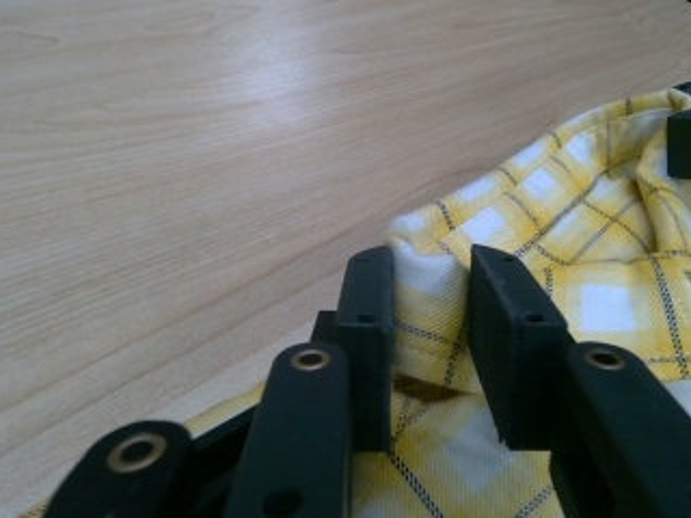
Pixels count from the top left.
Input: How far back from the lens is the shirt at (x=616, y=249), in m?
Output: 0.138 m
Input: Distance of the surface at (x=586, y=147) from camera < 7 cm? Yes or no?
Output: No
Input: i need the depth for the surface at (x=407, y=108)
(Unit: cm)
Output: 22.8 cm
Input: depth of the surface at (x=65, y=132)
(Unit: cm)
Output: 18.3 cm
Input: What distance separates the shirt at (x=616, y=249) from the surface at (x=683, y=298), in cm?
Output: 4.7 cm
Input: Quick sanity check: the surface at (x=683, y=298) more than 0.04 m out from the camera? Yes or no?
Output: Yes
